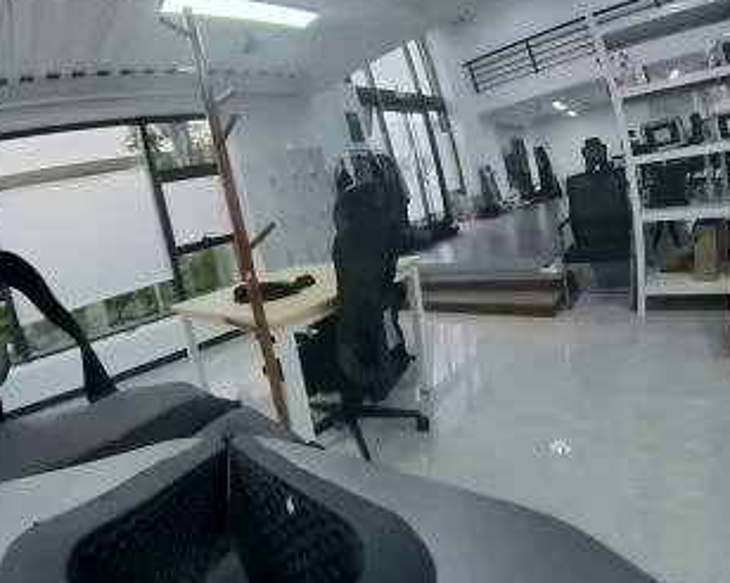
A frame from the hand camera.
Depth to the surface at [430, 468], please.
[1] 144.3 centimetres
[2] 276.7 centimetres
[1] 144.3 centimetres
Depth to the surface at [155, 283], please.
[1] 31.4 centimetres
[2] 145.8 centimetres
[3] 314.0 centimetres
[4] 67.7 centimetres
[3] 314.0 centimetres
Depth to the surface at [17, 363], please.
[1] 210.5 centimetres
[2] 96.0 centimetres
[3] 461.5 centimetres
[1] 210.5 centimetres
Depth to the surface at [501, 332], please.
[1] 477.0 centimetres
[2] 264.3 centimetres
[2] 264.3 centimetres
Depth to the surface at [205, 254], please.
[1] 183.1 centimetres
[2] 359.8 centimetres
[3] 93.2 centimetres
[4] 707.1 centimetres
[2] 359.8 centimetres
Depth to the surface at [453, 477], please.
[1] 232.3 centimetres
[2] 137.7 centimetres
[2] 137.7 centimetres
